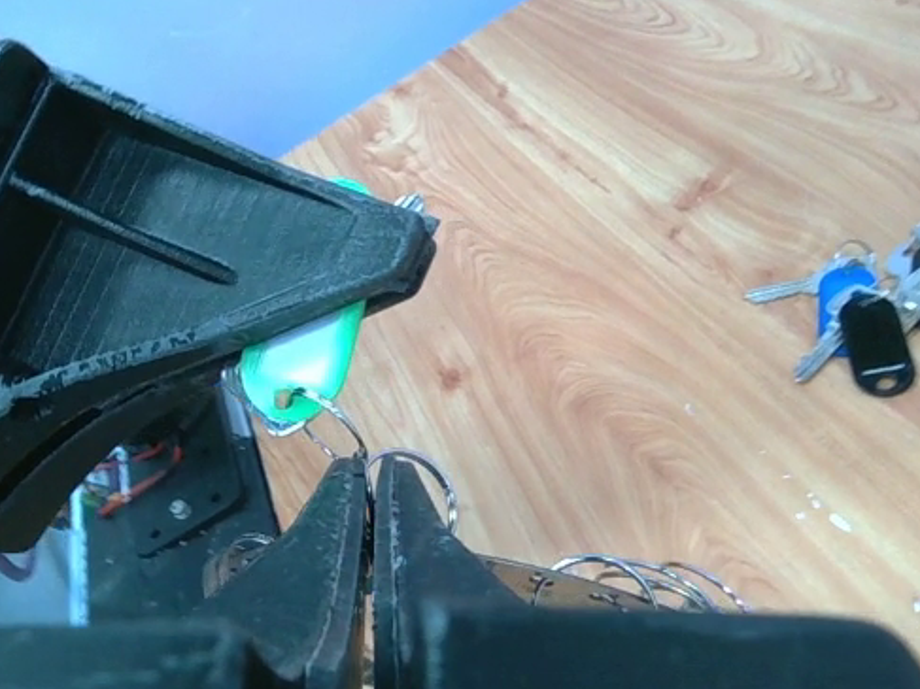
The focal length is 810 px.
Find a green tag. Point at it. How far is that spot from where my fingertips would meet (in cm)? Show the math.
Where the fingertips would meet: pixel (340, 480), depth: about 14.9 cm
Green tag: pixel (295, 363), depth: about 15.4 cm
Ahead = object depth - fingertip depth = 15.4 - 14.9 = 0.5 cm
Right of the fingertips: about -0.9 cm
Down from the fingertips: about -2.2 cm
Distance = sqrt(ahead^2 + right^2 + down^2) = sqrt(0.5^2 + (-0.9)^2 + (-2.2)^2) = 2.4 cm
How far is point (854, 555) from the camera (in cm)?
28.7
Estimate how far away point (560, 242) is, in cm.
46.5
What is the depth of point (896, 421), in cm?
31.1
